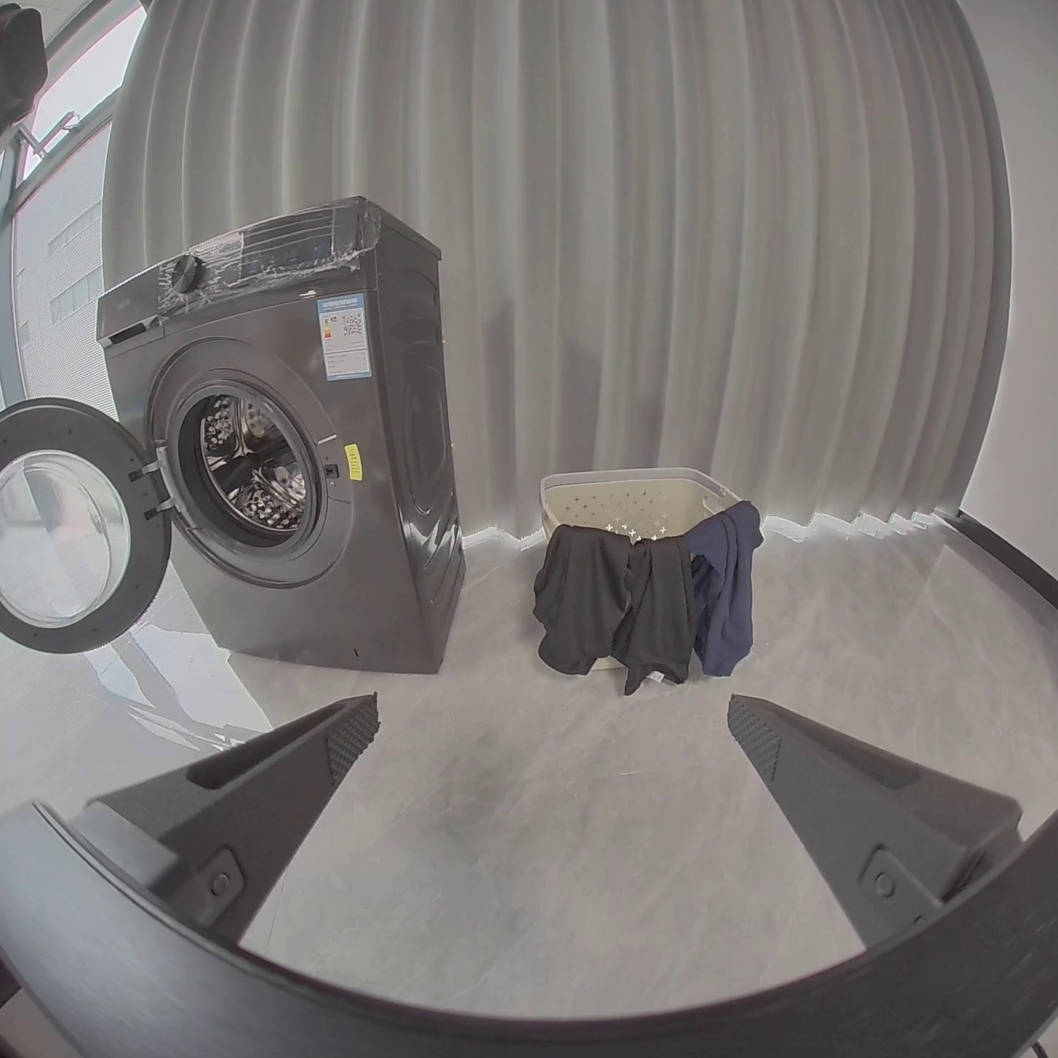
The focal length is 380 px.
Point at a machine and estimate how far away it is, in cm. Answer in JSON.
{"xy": [278, 450], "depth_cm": 82.0}
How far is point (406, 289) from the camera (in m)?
0.543
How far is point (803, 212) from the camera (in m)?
0.757
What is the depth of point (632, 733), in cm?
62.9
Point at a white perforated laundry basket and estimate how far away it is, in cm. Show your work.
Position in the image: (637, 500)
Edges: (542, 509), (738, 499)
Apparent span = √((738 − 542)² + (509 − 499)²) = 196 px
Actual span ≈ 41.4 cm
Distance from the camera = focal length × actual span / apparent span = 380 × 41.4 / 196 = 80.3 cm
